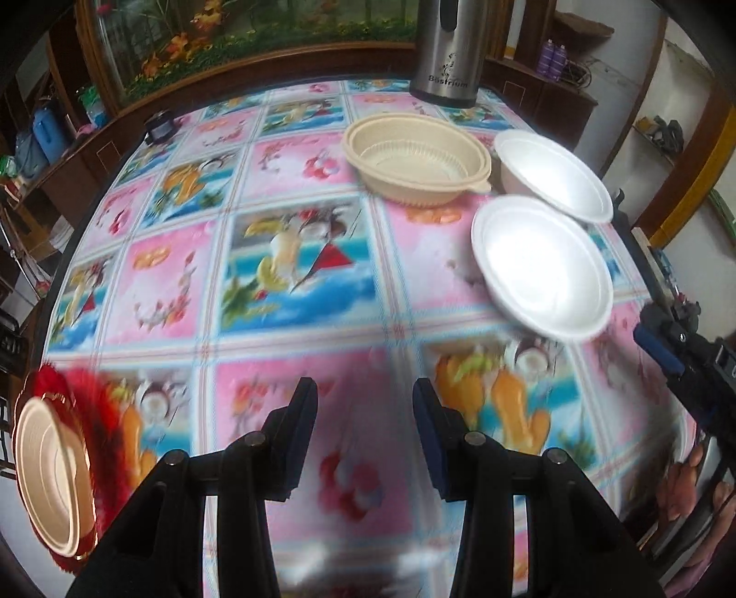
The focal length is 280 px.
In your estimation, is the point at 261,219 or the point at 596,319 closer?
the point at 596,319

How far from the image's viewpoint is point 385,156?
286 millimetres

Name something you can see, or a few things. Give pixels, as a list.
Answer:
- tan bowl [50,474]

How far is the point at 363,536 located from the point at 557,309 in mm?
224

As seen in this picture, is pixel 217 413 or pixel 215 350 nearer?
pixel 217 413

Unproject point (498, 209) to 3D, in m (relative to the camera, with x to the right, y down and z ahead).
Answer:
(0.108, -0.082, 0.200)

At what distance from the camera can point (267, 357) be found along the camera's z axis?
188mm

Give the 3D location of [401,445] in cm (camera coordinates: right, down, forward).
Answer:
(2.3, 8.3, 16.1)

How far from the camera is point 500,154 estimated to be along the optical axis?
21.9cm

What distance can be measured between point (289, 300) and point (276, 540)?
17.2 cm

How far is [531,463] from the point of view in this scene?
0.223ft

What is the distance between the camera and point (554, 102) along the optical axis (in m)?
0.849

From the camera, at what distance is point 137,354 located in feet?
0.606

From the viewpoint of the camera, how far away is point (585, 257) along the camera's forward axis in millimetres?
187

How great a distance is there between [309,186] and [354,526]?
0.294 metres

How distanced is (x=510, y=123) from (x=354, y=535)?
589 millimetres

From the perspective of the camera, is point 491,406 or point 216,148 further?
point 216,148

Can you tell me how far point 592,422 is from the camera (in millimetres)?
157
